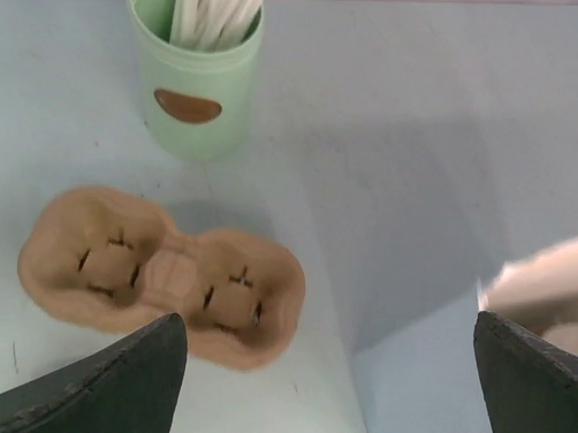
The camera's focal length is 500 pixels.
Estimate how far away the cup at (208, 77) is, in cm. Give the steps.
True size ≈ 9.5 cm
Edges: (139, 67), (252, 84)
Size in pixels = √((252 − 139)² + (84 − 67)²) = 114 px
Depth = focal length × true size ÷ size in pixels = 500 × 9.5 ÷ 114 = 41.7 cm
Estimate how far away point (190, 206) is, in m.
0.495
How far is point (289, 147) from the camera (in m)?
0.547
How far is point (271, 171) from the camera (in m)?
0.532
